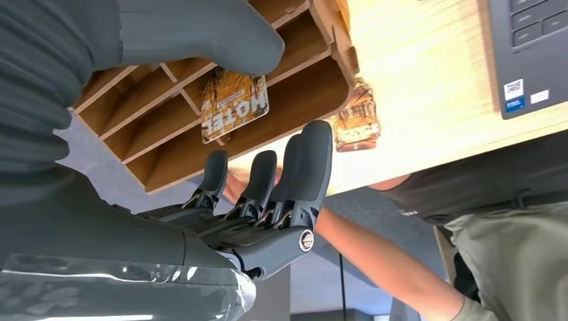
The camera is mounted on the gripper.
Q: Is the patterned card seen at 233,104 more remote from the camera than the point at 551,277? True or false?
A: False.
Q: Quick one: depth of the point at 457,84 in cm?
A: 35.2 cm or so.
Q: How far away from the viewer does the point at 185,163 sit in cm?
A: 27.8 cm or so.
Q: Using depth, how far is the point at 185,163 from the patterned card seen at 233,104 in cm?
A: My estimate is 9.7 cm.
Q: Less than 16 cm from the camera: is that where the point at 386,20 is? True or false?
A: False.
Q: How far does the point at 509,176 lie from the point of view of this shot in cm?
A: Around 73.5 cm.
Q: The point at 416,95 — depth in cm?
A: The point at 416,95 sits about 36.6 cm away.
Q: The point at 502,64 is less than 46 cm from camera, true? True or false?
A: True.
